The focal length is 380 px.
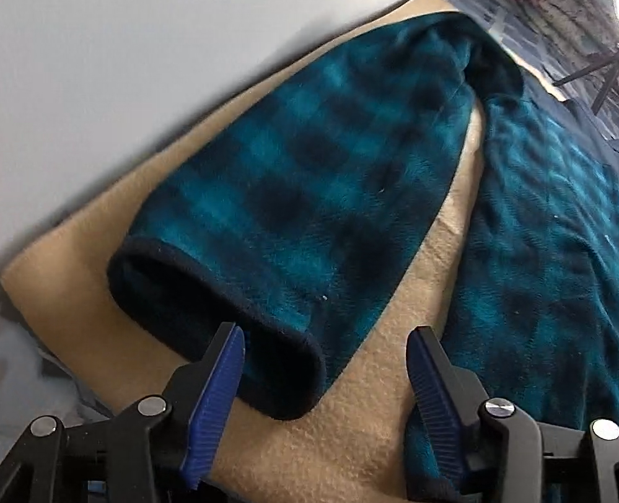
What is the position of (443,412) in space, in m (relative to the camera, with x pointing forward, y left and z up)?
(0.078, -0.030, -0.036)

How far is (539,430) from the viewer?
6.3 centimetres

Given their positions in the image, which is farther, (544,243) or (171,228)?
(544,243)

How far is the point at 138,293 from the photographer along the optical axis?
156 mm

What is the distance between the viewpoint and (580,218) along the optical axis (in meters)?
0.326

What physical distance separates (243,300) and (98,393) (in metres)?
0.075

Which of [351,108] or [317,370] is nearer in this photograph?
[317,370]

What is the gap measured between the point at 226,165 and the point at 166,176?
36mm

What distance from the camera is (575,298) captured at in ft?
0.850

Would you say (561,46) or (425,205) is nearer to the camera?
(425,205)

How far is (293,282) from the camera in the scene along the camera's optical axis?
192 millimetres

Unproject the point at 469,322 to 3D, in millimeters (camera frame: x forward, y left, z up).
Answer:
(225, -100, -45)

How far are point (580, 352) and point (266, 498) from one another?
0.242 meters

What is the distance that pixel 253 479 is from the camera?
0.136 m

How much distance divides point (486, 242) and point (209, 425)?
0.249 meters

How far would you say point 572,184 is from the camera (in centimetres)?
39.1

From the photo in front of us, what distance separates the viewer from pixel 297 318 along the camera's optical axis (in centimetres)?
18.0

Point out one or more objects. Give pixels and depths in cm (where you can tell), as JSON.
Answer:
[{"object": "tan blanket", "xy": [364, 440], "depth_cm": 16.1}, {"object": "dark-trimmed cuff", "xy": [209, 292], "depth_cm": 16.4}, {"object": "white wall", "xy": [73, 31]}]
